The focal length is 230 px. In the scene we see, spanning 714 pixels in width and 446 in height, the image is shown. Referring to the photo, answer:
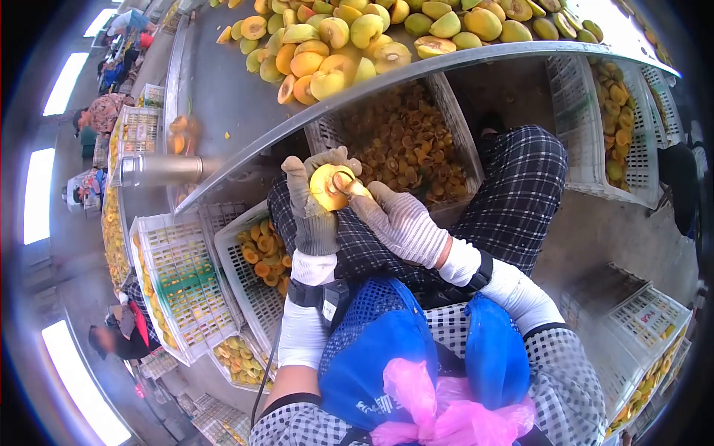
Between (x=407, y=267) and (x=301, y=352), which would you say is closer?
(x=301, y=352)

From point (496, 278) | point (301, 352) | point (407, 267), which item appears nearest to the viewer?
point (496, 278)

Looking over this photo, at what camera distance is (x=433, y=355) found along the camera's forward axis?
18.8 cm

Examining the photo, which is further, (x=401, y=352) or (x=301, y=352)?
(x=301, y=352)

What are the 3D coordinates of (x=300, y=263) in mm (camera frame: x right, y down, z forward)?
(-90, 47, 299)

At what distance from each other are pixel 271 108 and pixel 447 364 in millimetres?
523

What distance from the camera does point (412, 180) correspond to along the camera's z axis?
1.966ft

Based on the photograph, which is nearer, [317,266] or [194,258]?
[317,266]

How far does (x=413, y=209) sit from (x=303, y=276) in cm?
17.2

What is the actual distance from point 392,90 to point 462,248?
2.047ft

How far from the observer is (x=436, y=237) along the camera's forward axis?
0.908 feet

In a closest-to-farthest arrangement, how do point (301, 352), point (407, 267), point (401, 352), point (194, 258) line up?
point (401, 352), point (301, 352), point (407, 267), point (194, 258)

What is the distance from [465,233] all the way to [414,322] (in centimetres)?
18.6

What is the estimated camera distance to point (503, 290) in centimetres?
26.2

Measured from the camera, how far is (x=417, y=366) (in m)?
0.150

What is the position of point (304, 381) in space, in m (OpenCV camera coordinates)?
(-0.085, 0.206, 0.249)

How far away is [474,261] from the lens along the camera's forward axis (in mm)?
270

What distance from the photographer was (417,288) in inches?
13.94

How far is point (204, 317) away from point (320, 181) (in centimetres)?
68.8

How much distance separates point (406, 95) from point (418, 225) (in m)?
0.583

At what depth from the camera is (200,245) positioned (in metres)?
0.667

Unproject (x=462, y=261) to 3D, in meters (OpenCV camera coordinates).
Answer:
(0.121, 0.042, 0.269)

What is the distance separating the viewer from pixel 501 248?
11.59 inches
